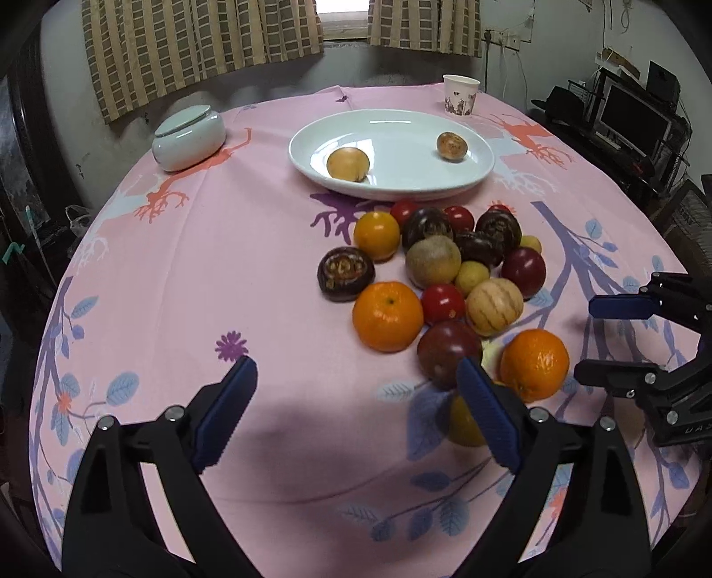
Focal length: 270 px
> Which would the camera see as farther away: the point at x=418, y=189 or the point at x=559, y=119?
The point at x=559, y=119 is the more distant one.
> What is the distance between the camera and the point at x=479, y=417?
8.5 cm from the camera.
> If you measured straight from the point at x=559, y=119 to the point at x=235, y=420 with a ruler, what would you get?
Estimated: 152.8 cm.
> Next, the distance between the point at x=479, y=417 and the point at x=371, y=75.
119.0 cm or so.
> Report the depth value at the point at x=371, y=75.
Depth: 87.4 cm.
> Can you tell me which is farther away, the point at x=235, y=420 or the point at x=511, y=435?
The point at x=235, y=420 is further away.
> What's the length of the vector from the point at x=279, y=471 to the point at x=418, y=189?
About 23.7 cm, straight-line.
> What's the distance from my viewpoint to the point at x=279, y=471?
Approximately 12.8 cm.
